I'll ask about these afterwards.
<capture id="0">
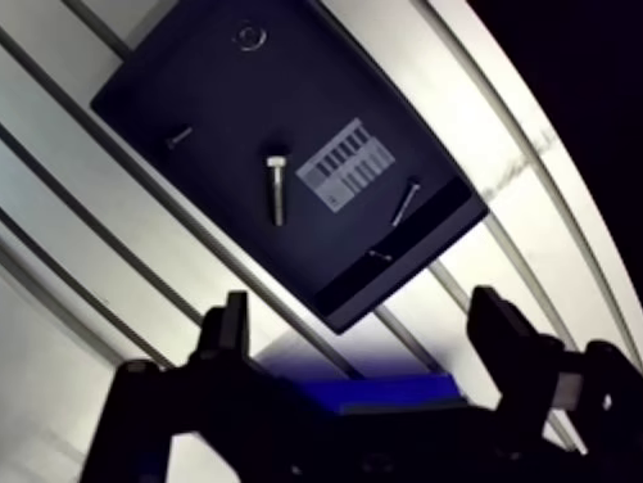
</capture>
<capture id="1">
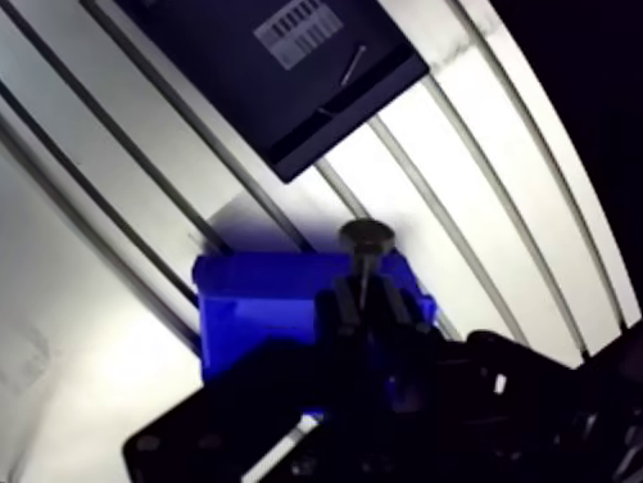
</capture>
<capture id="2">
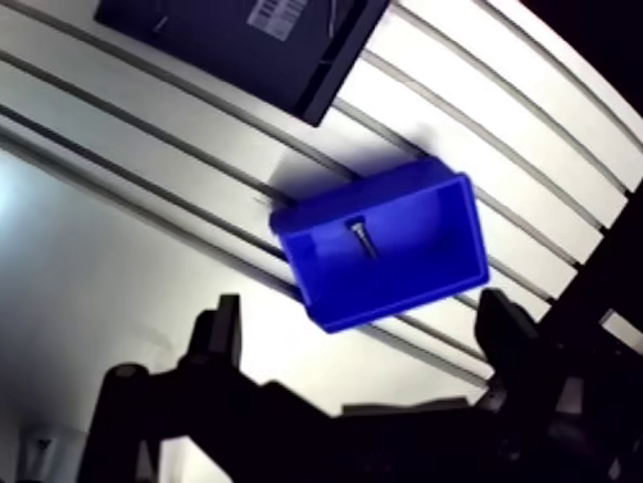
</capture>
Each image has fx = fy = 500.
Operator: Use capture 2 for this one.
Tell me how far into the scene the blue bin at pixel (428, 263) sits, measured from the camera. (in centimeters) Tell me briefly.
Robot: 45.4 cm.
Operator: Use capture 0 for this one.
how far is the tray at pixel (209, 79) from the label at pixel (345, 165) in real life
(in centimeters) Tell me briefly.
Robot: I get 9.6 cm.
